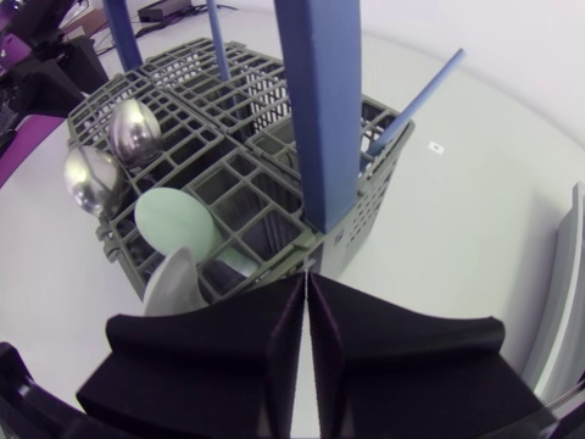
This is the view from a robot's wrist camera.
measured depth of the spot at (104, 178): 0.103 meters
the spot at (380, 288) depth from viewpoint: 0.204 meters
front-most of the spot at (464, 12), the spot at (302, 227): the spot at (302, 227)
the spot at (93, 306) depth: 0.204 meters
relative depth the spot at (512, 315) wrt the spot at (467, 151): -0.102 meters
